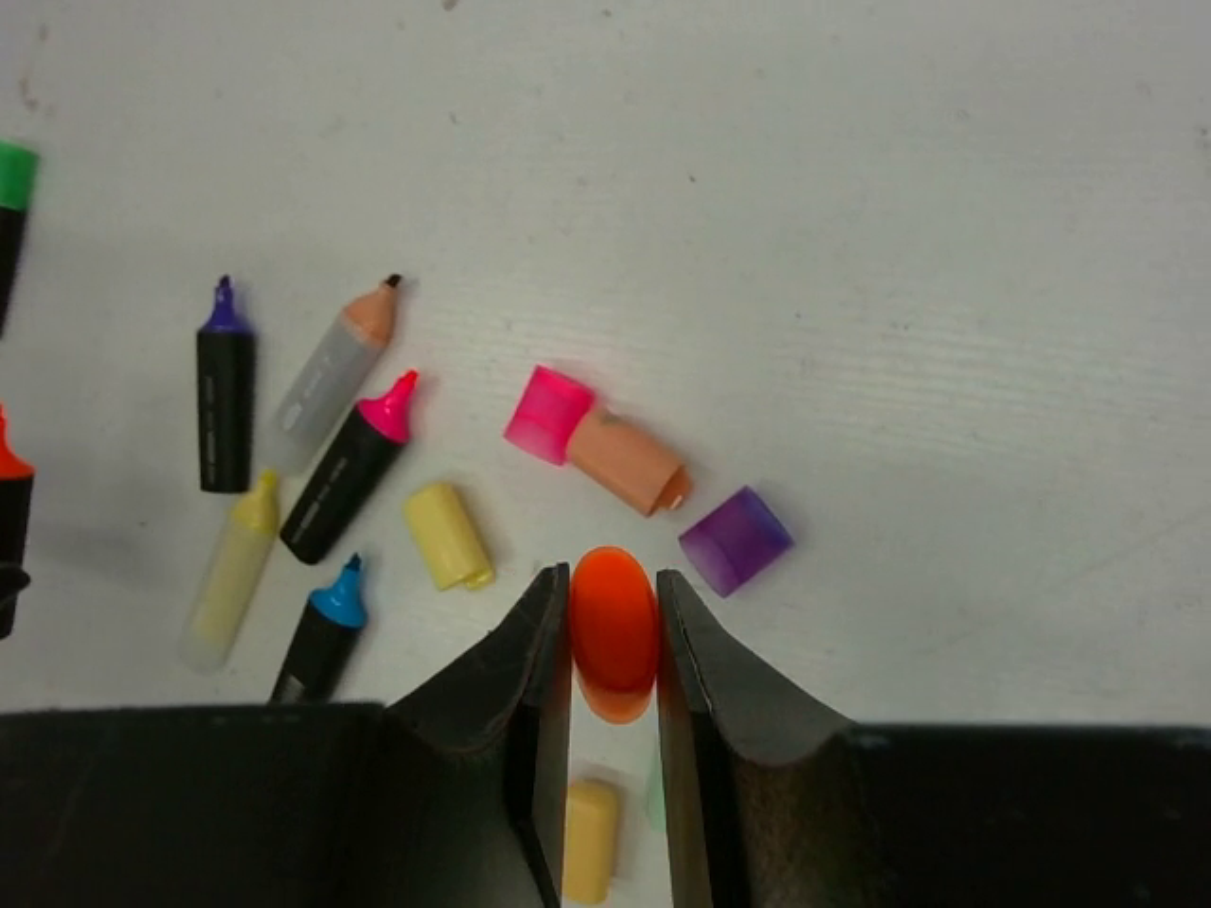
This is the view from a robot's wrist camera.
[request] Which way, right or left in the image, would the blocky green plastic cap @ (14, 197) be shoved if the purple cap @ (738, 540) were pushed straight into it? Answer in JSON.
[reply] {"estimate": "left"}
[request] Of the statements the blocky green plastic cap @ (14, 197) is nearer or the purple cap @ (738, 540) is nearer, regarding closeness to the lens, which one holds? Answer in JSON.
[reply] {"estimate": "the purple cap is nearer"}
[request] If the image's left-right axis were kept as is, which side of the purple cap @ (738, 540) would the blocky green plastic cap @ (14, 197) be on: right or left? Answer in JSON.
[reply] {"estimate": "left"}
